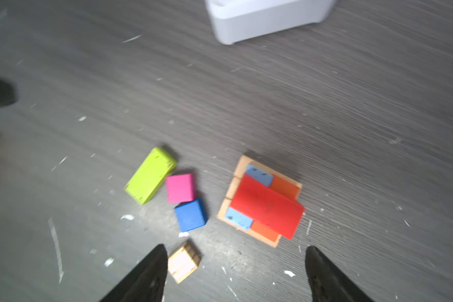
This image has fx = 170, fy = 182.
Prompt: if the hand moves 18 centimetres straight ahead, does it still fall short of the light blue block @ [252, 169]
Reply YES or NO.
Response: NO

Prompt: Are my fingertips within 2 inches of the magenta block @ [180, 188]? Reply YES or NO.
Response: NO

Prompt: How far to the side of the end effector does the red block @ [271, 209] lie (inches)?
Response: right by 1.2 inches

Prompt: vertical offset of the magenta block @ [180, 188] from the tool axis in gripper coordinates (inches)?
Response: down by 1.4 inches

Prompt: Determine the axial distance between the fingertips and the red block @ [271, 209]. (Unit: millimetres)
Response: approx. 51 millimetres

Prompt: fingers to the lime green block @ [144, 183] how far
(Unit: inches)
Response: approx. 6.1 inches

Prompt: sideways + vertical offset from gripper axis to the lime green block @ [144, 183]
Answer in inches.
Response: left by 4.3 inches; down by 1.3 inches

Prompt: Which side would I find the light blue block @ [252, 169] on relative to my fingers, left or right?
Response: right

